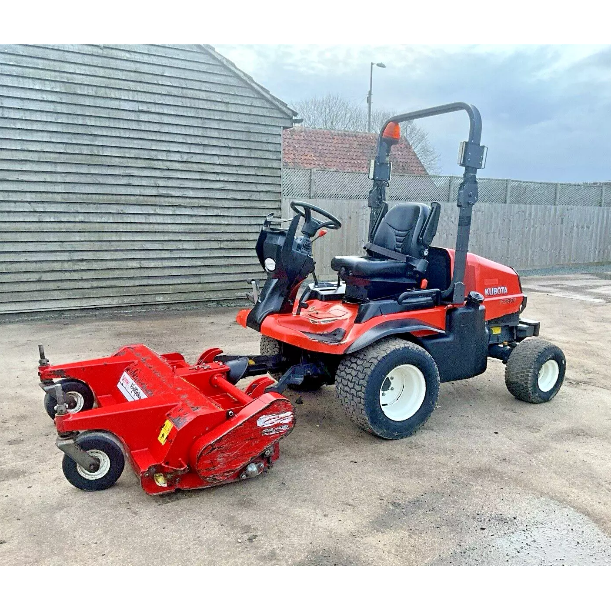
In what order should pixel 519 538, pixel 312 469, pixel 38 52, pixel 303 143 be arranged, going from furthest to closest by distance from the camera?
1. pixel 303 143
2. pixel 38 52
3. pixel 312 469
4. pixel 519 538

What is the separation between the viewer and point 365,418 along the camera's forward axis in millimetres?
3768

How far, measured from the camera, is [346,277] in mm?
4410

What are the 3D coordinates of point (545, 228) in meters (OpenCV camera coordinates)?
(6.52, -2.09, 15.22)

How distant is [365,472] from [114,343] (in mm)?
4300

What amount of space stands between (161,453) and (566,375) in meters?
4.27

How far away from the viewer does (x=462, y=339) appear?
14.4ft

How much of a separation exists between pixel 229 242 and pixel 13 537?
7180 millimetres

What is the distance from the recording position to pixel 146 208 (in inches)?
346

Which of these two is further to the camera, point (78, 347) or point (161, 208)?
point (161, 208)

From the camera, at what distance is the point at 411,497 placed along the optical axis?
125 inches

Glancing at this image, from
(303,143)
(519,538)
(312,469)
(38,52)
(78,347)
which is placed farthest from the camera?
(303,143)

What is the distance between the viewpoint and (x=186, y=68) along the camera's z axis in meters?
8.80

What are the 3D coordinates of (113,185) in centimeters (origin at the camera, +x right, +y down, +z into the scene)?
(-293, -183, 854)

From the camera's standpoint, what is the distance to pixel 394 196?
13.3 m

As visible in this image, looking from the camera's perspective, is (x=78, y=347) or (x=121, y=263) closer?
(x=78, y=347)

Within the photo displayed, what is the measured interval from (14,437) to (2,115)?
565 centimetres

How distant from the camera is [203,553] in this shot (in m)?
2.61

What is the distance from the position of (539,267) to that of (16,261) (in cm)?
1281

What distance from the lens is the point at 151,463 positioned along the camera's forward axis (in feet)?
9.91

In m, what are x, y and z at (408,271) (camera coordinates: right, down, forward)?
(0.82, -0.27, 4.45)

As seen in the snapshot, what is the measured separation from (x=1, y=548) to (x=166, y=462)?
833 mm

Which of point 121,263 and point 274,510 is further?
point 121,263
